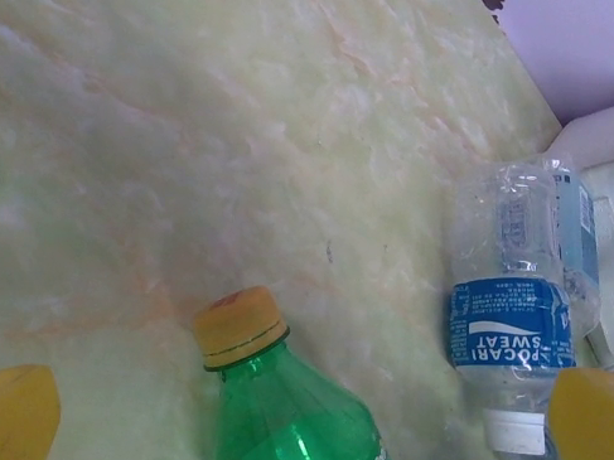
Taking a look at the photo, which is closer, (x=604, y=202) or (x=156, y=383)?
(x=156, y=383)

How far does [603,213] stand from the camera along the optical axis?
1.253 feet

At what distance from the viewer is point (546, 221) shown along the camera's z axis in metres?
0.297

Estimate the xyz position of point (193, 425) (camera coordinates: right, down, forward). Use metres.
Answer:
(-0.043, 0.074, 0.189)

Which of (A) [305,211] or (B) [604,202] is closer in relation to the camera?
(A) [305,211]

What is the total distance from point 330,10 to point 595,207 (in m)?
0.254

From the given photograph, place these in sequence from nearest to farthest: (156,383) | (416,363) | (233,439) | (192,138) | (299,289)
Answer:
1. (233,439)
2. (156,383)
3. (192,138)
4. (299,289)
5. (416,363)

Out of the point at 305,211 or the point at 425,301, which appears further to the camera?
the point at 425,301

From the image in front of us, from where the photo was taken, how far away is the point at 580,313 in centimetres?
32.3

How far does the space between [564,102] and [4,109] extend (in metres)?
0.553

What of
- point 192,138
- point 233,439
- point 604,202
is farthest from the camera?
point 604,202

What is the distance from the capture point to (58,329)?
16.4 cm

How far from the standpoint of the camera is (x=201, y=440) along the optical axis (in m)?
0.190

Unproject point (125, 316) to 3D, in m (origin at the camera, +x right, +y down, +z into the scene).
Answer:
(-0.066, 0.032, 0.180)

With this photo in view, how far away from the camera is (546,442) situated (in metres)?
0.276

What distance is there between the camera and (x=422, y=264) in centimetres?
30.7

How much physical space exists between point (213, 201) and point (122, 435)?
97 mm

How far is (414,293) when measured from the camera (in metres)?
0.295

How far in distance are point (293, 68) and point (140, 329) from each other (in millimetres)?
160

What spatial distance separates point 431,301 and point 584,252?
0.115 metres

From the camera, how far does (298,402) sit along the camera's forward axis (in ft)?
0.537

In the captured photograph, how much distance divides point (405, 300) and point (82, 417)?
0.181 metres

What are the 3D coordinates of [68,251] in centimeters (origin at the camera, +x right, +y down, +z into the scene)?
(-8.3, 0.7, 17.1)
